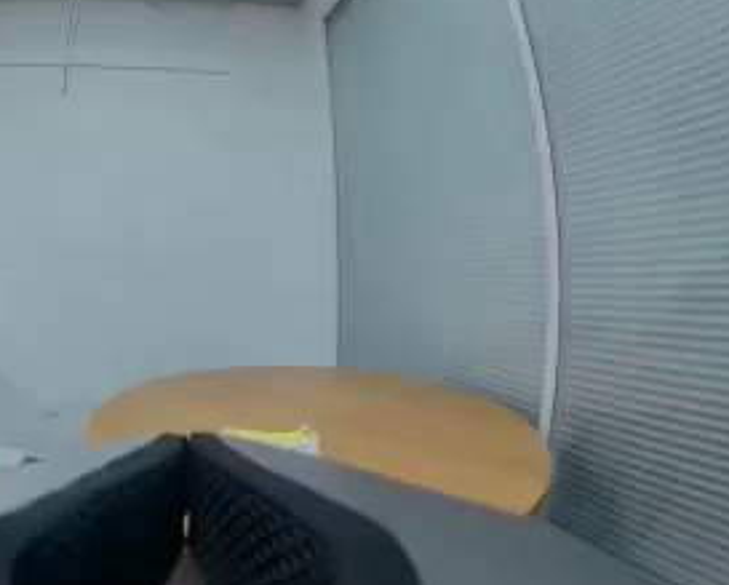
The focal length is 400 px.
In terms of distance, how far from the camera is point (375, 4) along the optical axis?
1.614 meters

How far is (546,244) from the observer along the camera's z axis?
3.597 ft

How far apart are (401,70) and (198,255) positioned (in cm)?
129.2

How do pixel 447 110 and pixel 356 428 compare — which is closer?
pixel 356 428

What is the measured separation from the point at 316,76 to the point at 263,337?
148.7cm

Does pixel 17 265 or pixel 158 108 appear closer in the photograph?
pixel 17 265

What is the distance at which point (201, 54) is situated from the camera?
75.32 inches

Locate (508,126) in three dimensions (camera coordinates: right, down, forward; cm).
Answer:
(43.3, -45.0, 116.2)

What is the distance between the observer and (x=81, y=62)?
155.5 cm

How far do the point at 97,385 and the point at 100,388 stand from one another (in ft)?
0.065

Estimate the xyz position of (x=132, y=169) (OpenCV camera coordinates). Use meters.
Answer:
(-1.141, -0.626, 1.742)

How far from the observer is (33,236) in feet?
4.901

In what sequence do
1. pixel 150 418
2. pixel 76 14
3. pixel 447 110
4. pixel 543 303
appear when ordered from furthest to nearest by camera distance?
1. pixel 76 14
2. pixel 447 110
3. pixel 543 303
4. pixel 150 418

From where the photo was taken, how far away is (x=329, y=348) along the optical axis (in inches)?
81.33

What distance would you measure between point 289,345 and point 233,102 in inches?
54.75

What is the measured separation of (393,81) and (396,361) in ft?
3.613

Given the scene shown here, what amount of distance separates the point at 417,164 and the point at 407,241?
28.7 centimetres

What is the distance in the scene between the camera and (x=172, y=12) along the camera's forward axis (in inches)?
71.43

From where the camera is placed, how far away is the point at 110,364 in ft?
5.711

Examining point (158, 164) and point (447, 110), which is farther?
point (158, 164)

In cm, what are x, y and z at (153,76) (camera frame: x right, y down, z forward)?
(-106.1, -118.6, 177.5)

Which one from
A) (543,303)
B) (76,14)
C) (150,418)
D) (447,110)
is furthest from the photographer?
(76,14)

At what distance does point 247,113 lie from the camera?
2051 millimetres
